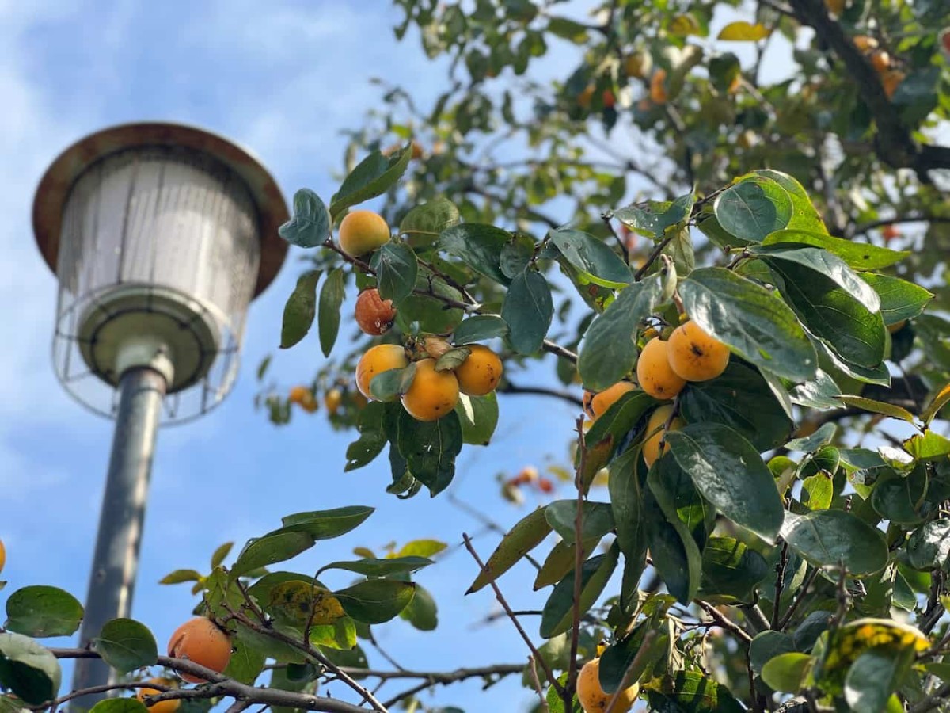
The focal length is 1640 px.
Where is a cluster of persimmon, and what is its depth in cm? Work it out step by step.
Location: (665, 379)
Endpoints: (594, 419), (711, 336)
Size in the image = √((711 - 594)² + (419 - 336)²) = 143 px
Real size ≈ 12.3 cm
Distance from the camera = focal length · real size / size in the image = 1640 · 12.3 / 143 = 141.1 cm
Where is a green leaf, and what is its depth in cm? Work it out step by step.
Location: (840, 248)
Endpoints: (769, 234), (901, 260)
Size in the image = √((901 - 769)² + (260 - 234)²) = 135 px
Real size ≈ 12.2 cm
Distance from the camera = focal length · real size / size in the image = 1640 · 12.2 / 135 = 148.2 cm
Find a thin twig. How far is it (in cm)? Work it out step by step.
Location: (513, 618)
Endpoints: (461, 534), (562, 694)
Size in the image = √((562 - 461)² + (694 - 534)²) = 189 px
Real size ≈ 16.2 cm
Distance from the camera = focal length · real size / size in the image = 1640 · 16.2 / 189 = 140.6 cm
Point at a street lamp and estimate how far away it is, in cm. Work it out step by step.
Location: (152, 303)
Endpoints: (90, 703), (176, 127)
Size in the image = √((176 - 90)² + (703 - 127)²) = 582 px
Real size ≈ 94.0 cm
Distance from the camera = focal length · real size / size in the image = 1640 · 94.0 / 582 = 264.9 cm
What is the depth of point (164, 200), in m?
2.675
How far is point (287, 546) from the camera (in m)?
1.516
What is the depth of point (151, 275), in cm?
257.4
